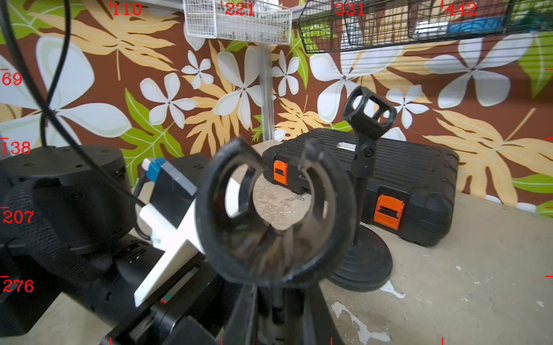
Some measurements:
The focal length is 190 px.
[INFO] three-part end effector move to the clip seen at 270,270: left: 0.1 inches; up: 1.4 inches; back: 0.8 inches
